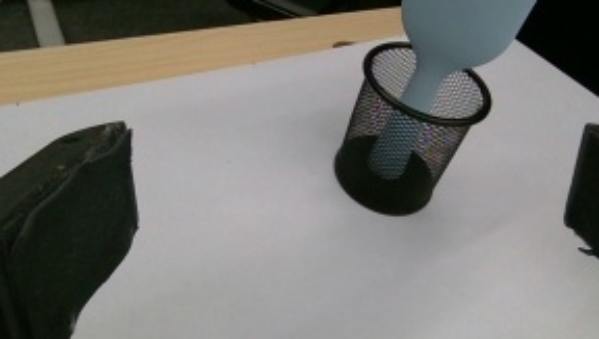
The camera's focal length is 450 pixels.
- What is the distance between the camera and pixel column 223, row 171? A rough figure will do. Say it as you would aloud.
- thirty-four centimetres
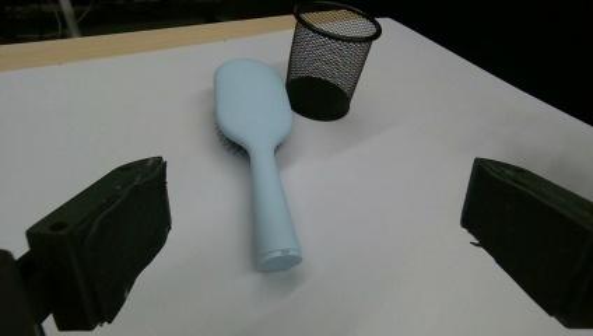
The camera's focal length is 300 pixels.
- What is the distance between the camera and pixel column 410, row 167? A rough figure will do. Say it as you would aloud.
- thirty-two centimetres
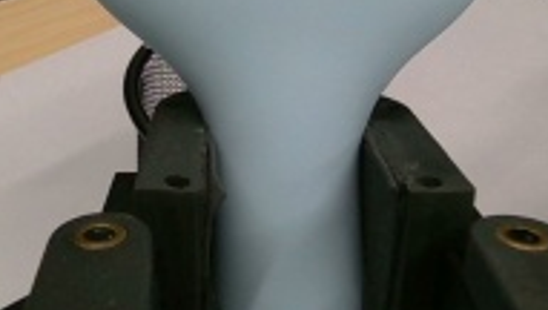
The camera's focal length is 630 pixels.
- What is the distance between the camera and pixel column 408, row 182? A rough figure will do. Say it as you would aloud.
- eight centimetres
